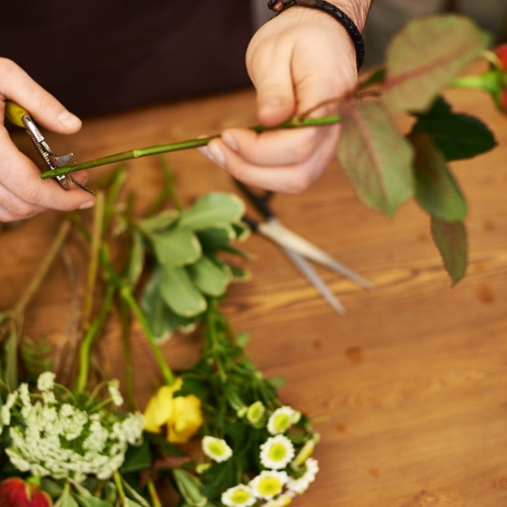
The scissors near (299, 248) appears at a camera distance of 27 in.
